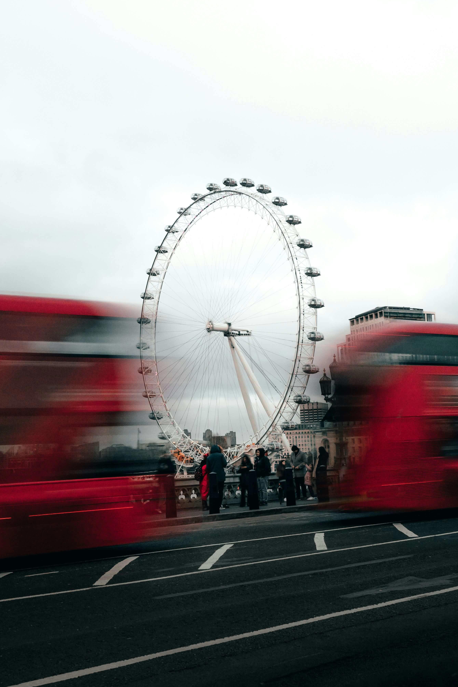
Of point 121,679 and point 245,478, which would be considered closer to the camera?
point 121,679

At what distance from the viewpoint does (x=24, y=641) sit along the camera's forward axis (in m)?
6.01

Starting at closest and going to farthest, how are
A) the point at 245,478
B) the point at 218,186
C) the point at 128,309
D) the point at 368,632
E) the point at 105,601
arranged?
the point at 368,632, the point at 105,601, the point at 128,309, the point at 245,478, the point at 218,186

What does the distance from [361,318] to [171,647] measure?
1399 inches

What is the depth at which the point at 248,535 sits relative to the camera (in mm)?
13297

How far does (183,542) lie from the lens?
1287cm

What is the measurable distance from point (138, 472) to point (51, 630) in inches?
165

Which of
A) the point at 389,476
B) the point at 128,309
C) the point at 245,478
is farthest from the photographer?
the point at 245,478

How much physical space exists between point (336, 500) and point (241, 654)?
9.63 m

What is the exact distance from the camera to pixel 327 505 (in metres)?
15.3

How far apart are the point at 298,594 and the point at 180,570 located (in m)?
2.42

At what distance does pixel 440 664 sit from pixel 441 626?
1.09m

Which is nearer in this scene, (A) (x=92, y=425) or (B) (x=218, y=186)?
(A) (x=92, y=425)

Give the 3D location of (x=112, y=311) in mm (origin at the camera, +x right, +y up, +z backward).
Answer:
(-1716, 473, -10712)

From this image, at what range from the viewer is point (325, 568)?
908 centimetres

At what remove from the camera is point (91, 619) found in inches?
265

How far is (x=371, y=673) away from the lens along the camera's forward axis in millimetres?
4805

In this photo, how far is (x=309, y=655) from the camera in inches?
208

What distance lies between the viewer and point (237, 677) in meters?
4.82

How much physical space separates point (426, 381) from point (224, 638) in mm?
8883

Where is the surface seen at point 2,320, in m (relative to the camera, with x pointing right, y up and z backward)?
(-3.05, 0.31, -9.77)

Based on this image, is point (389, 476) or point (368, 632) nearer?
point (368, 632)

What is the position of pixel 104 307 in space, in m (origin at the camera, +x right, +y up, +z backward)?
(-1.83, 0.52, -10.65)
